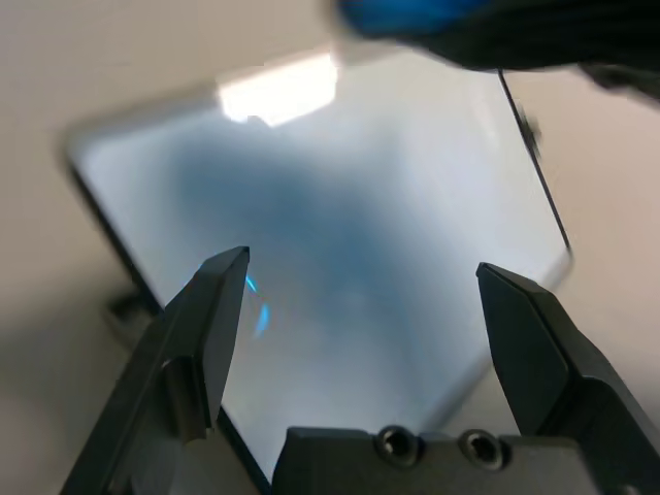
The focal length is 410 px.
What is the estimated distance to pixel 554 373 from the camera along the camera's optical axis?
0.273 feet

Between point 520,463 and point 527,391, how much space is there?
0.040 meters

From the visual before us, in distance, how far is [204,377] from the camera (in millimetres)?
79

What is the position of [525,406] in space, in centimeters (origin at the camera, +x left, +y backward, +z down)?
(-4.5, -9.3, 3.6)

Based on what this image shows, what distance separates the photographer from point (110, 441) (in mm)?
60

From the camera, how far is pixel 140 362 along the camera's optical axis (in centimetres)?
7.3

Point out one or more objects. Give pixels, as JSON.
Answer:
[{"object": "whiteboard", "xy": [382, 238]}]

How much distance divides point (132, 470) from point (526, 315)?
0.282ft

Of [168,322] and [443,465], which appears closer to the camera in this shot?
[443,465]

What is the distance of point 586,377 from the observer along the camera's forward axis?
0.076 m

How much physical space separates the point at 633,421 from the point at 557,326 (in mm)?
23

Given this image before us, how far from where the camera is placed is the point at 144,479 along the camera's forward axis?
6.6cm

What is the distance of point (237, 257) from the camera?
11.1 centimetres

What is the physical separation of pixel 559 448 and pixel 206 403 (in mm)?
64

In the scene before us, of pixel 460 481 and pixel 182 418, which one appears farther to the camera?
pixel 182 418

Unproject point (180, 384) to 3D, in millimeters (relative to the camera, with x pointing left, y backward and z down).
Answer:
(29, -78, 26)

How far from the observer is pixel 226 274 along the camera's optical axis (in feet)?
0.326

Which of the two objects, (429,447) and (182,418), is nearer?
(429,447)
